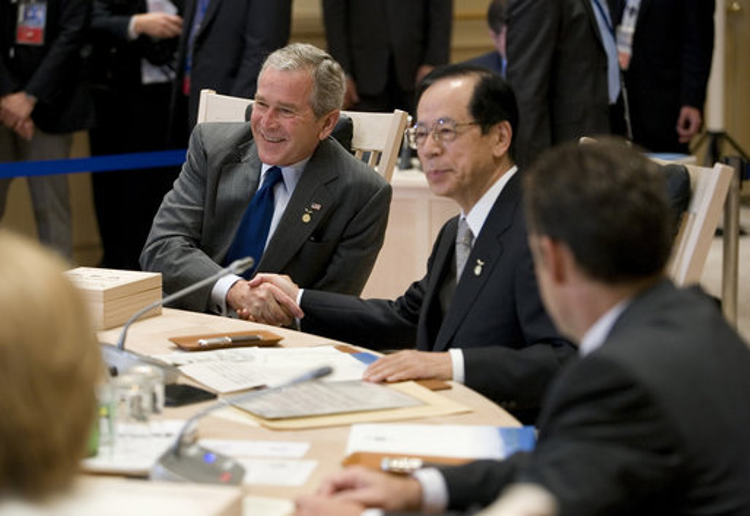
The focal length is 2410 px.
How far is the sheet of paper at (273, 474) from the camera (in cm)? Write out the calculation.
Edge pixels: (239, 461), (317, 463)
Actual size across the line of sight ≈ 11.8 cm
Size in pixels = √((317 − 239)² + (463 − 461)²) = 78 px
Depth = focal length × actual size / size in pixels = 2410 × 11.8 / 78 = 364.6 cm
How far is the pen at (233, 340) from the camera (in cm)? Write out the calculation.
Edge pixels: (198, 342), (261, 338)
Actual size across the line of sight ≈ 13.6 cm
Size in pixels = √((261 − 198)² + (342 − 338)²) = 63 px
Depth = focal length × actual size / size in pixels = 2410 × 13.6 / 63 = 520.3 cm
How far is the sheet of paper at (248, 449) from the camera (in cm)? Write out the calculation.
Edge pixels: (201, 444), (309, 447)
Actual size across the line of sight ≈ 17.3 cm
Size in pixels = √((309 − 201)² + (447 − 444)²) = 108 px
Depth = focal length × actual size / size in pixels = 2410 × 17.3 / 108 = 386.0 cm
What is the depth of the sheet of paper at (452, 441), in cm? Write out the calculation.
Edge pixels: (347, 439), (534, 443)
Actual size across the line of sight ≈ 30.2 cm
Size in pixels = √((534 − 347)² + (443 − 439)²) = 187 px
Depth = focal length × actual size / size in pixels = 2410 × 30.2 / 187 = 389.2 cm
